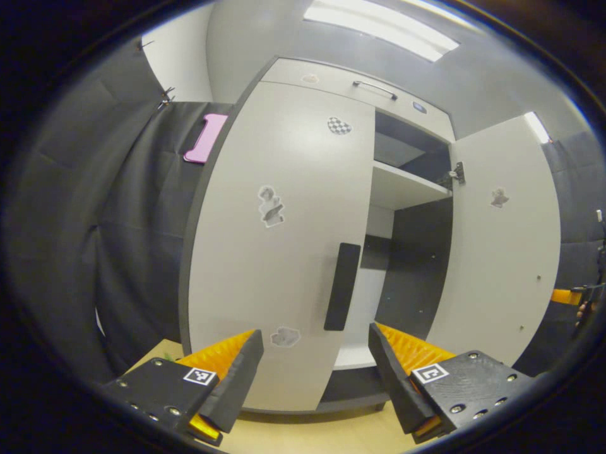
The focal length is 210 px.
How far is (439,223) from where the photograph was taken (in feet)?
1.446

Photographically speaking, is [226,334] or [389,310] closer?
[226,334]

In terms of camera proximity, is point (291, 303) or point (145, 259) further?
point (145, 259)

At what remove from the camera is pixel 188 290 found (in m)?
0.259

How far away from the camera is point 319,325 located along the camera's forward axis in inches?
11.66

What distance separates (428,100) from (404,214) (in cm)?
44.1

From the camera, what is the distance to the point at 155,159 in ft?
2.299

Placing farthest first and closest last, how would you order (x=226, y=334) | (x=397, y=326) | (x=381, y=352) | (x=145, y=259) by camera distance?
(x=145, y=259)
(x=397, y=326)
(x=226, y=334)
(x=381, y=352)

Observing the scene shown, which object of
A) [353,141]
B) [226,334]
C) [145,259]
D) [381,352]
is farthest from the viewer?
[145,259]

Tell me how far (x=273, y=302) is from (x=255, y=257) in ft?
0.274

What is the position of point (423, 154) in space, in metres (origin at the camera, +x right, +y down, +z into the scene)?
(0.364, -0.257, 0.502)

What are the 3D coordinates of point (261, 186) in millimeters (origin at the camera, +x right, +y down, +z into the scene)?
(-63, -69, 294)

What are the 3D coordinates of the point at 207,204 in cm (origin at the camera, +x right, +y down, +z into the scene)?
(-14.1, -3.8, 27.4)

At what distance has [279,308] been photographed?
0.940ft

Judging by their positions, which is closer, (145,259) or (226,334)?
(226,334)

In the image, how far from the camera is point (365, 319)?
0.627 m

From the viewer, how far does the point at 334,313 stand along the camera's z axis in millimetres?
267

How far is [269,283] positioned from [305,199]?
154mm

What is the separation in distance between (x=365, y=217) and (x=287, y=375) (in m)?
0.362

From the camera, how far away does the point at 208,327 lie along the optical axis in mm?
261

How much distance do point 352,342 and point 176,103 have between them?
4.765 feet

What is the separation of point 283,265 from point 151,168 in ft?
2.821

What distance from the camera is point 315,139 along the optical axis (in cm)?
31.9
